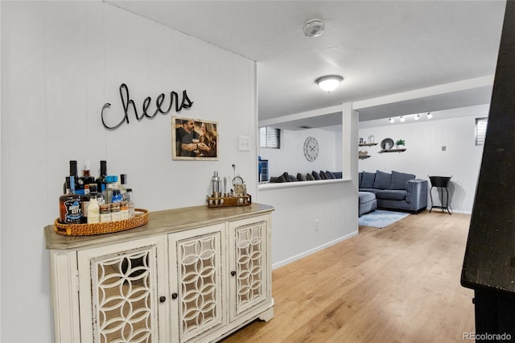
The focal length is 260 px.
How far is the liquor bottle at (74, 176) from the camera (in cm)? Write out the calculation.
Opposite edges: (74, 160), (73, 192)
True size ≈ 16.7 cm
Size in the image = √((74 − 73)² + (192 − 160)²) = 32 px
Depth = focal length × true size ÷ size in the image = 260 × 16.7 ÷ 32 = 135.7 cm
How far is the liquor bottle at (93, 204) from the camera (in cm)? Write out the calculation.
Opposite edges: (93, 184), (93, 223)
True size ≈ 18.9 cm
Size in the image = 223 − 184 = 39 px
Depth = focal length × true size ÷ size in the image = 260 × 18.9 ÷ 39 = 126.0 cm
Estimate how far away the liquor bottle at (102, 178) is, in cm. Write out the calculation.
Opposite edges: (102, 160), (100, 192)
True size ≈ 18.1 cm
Size in the image = √((102 − 100)² + (192 − 160)²) = 32 px
Depth = focal length × true size ÷ size in the image = 260 × 18.1 ÷ 32 = 147.1 cm
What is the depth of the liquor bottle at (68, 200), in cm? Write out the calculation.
Opposite edges: (70, 176), (70, 223)
True size ≈ 22.2 cm
Size in the image = 223 − 176 = 47 px
Depth = focal length × true size ÷ size in the image = 260 × 22.2 ÷ 47 = 122.8 cm
